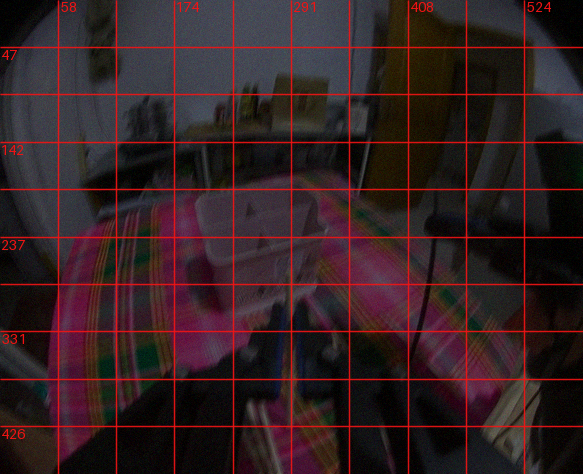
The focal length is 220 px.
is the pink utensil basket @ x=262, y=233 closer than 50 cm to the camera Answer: Yes
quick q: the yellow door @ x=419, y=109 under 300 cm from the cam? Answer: Yes
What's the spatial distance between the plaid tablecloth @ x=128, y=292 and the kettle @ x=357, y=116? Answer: 137.5 cm
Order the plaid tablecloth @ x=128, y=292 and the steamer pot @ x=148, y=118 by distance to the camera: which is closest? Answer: The plaid tablecloth
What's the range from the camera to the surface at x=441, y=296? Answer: 33.1 cm
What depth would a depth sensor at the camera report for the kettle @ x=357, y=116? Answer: 112.3 cm
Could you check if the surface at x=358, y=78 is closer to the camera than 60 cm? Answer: No
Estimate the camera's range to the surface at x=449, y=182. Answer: 284.6 cm
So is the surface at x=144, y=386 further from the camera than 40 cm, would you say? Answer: No
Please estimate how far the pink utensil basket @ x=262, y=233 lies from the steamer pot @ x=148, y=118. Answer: 115.7 cm
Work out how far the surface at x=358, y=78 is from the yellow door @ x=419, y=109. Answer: 53.4 cm
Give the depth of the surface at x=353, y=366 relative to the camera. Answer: 7.0 cm
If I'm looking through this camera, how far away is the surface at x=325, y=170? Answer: 162.1 cm
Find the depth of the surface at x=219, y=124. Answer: 108.1 cm
